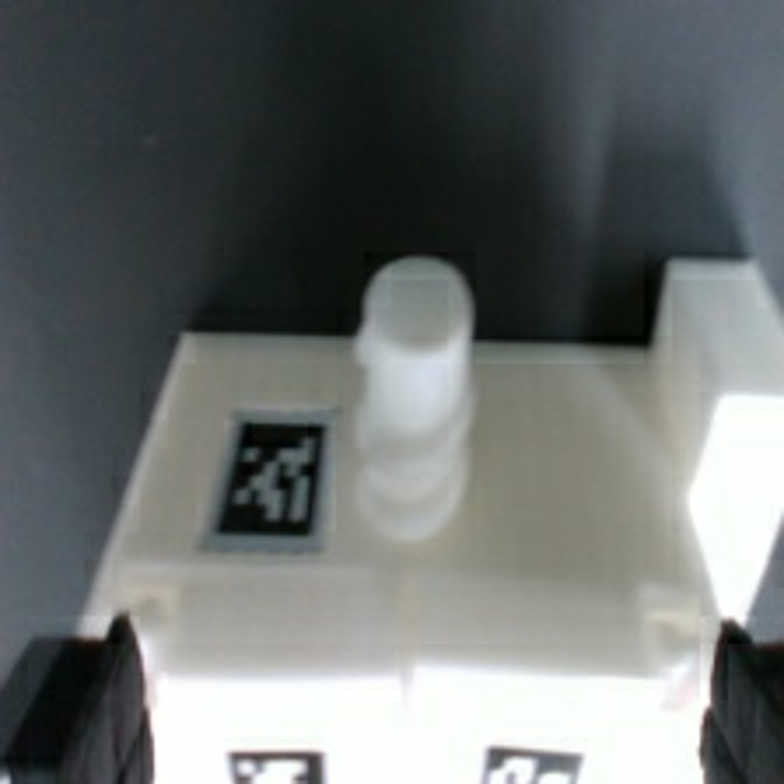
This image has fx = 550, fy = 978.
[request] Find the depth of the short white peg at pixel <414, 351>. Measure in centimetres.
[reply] Approximately 9.9 cm
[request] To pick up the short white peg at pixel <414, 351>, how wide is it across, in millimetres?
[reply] Approximately 21 mm
